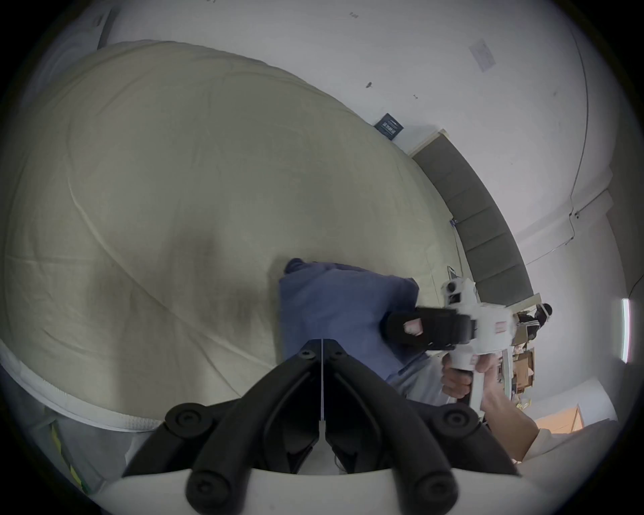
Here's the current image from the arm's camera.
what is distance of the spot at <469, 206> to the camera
Approximately 0.800 m

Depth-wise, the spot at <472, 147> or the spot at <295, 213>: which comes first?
The spot at <295, 213>

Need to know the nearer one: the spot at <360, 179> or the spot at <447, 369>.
The spot at <447, 369>

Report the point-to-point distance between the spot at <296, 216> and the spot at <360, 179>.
Approximately 0.254 m

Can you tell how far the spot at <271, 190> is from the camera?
Approximately 0.248 m

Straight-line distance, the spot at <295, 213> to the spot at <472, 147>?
Approximately 1.789 m

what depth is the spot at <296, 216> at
Approximately 0.258 m

